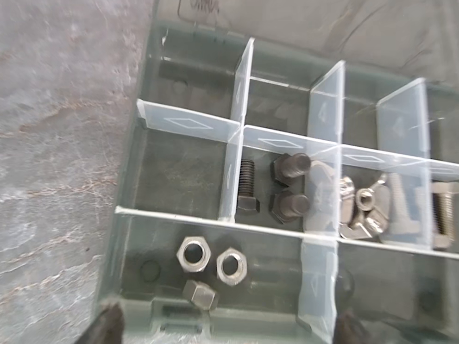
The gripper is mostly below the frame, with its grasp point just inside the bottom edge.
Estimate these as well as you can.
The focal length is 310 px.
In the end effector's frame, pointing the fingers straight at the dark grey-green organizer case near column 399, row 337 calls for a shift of 13 cm to the right and 13 cm down.
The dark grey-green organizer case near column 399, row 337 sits 20 cm from the gripper's fingertips.
